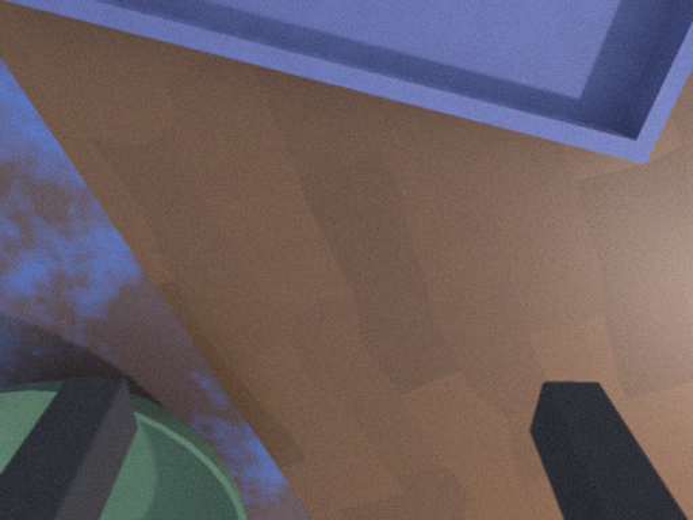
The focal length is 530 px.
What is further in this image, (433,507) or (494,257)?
(433,507)

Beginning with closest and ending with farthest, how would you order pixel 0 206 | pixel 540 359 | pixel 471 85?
1. pixel 471 85
2. pixel 0 206
3. pixel 540 359

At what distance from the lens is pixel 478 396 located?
0.809 ft

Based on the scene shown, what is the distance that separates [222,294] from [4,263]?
0.301ft

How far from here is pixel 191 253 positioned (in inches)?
8.64

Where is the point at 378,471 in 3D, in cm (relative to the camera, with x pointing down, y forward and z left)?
(10.6, 26.8, -1.6)

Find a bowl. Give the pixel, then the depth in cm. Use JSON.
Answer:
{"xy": [149, 463], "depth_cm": 26.4}

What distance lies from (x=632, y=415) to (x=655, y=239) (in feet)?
0.294

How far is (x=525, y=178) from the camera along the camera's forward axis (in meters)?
0.203

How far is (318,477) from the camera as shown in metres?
0.271

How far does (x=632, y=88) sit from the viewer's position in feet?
0.607

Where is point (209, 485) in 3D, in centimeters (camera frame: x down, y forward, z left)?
(11.1, 26.2, 6.7)

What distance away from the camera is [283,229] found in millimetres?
214

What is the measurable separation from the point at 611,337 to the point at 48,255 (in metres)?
0.242

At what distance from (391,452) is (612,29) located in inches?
7.98

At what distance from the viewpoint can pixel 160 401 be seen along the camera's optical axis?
0.253 metres

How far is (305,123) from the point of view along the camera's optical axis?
7.72 inches

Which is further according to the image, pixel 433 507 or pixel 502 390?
pixel 433 507
